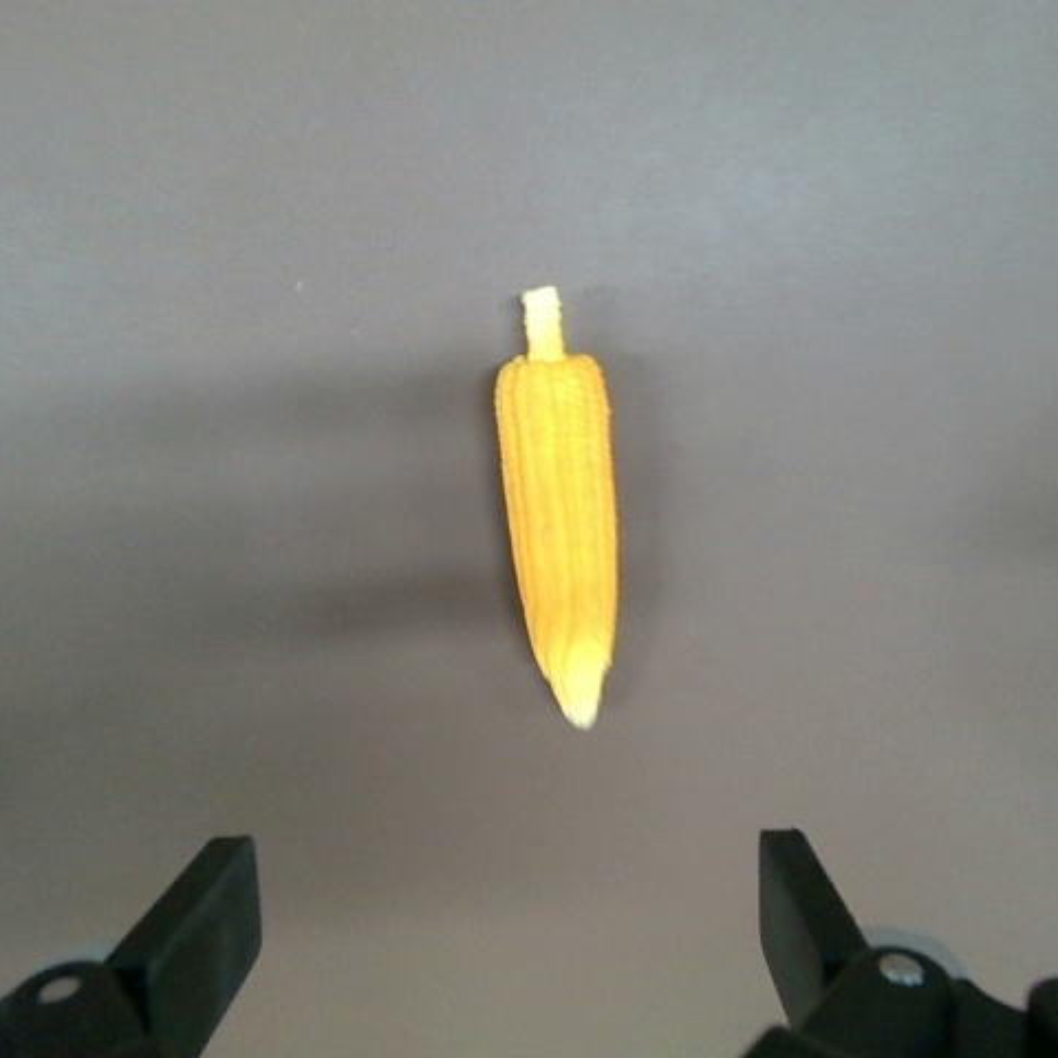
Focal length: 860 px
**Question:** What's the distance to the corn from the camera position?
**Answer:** 36.3 cm

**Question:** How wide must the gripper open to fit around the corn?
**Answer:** 4.7 cm

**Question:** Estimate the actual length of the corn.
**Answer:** 20.4 cm

